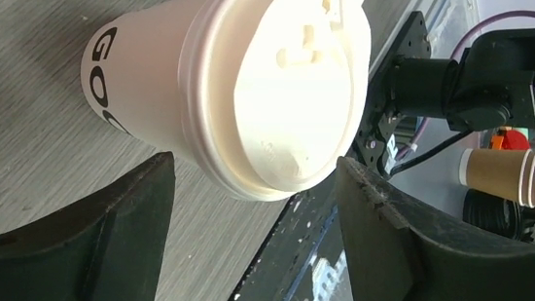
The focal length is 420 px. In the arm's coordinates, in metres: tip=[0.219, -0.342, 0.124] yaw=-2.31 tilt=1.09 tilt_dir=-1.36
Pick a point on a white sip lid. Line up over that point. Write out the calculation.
White sip lid: at (296, 85)
Where the gripper would land: (253, 162)
Error right in the picture ≈ 0.010 m
Error up in the picture ≈ 0.027 m
Picture right, in the arm's axes = (cos(yaw), sin(yaw)) = (cos(-2.31), sin(-2.31)) = (-0.674, -0.739)
Picture up, in the arm's axes = (-sin(yaw), cos(yaw)) = (0.739, -0.674)
Move = error right · picture right + error up · picture up = 0.010 · (-0.674, -0.739) + 0.027 · (0.739, -0.674) = (0.013, -0.026) m
New position = tip + move = (0.219, -0.342) + (0.013, -0.026) = (0.232, -0.368) m
Distance to move = √(0.013² + (-0.026)²) = 0.029 m
Lined up before moving (within 0.02 m)? 0.029 ≥ 0.02, so no
